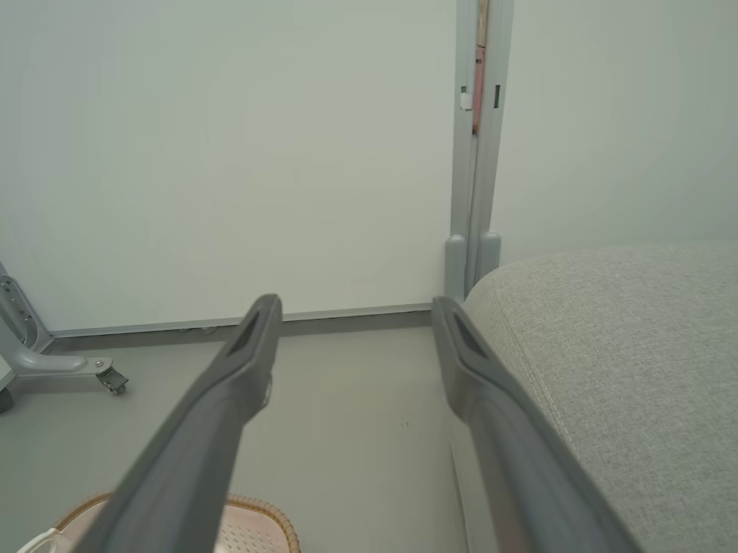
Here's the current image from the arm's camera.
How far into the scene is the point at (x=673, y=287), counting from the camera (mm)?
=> ~345 millimetres
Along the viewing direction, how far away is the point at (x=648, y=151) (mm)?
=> ~673 millimetres
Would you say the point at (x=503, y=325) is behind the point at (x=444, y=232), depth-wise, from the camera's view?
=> nope
